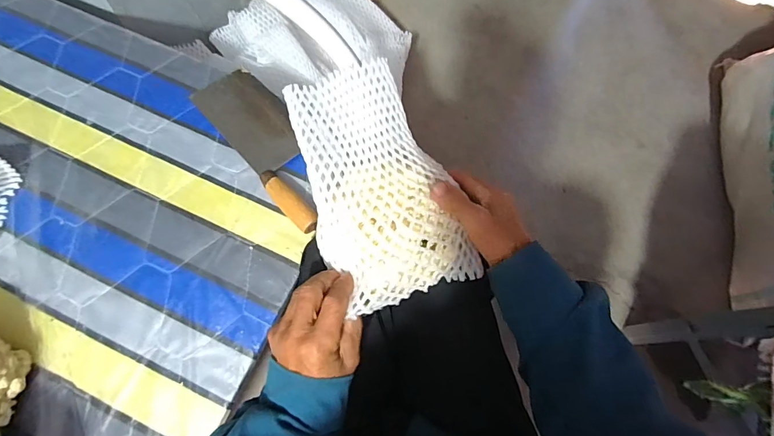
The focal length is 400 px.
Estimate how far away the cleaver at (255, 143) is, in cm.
56.6
